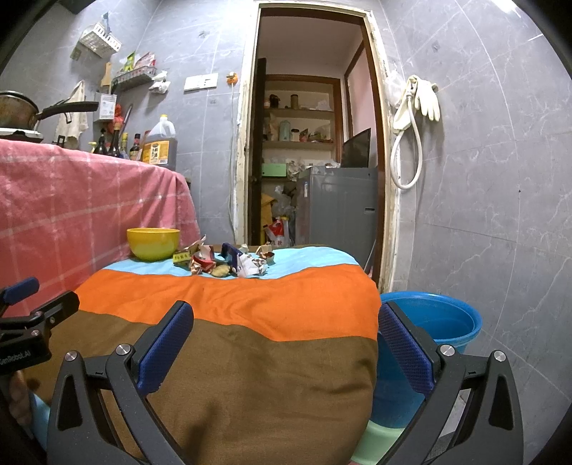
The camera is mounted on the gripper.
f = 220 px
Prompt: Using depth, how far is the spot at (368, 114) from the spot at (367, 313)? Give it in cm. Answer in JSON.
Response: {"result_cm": 170.5}

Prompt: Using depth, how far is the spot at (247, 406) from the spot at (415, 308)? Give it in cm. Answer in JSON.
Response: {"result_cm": 50.9}

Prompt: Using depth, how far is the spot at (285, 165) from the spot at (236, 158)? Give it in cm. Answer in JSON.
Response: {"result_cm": 118.5}

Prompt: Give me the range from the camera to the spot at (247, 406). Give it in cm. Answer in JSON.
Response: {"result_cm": 12.3}

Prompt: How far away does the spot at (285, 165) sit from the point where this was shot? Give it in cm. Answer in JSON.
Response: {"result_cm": 200.2}

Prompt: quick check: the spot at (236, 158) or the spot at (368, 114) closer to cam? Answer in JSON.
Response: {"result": "spot at (236, 158)"}

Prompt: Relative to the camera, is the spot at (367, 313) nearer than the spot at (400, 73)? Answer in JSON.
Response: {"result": true}

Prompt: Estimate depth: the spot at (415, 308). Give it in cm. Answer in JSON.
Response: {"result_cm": 47.2}

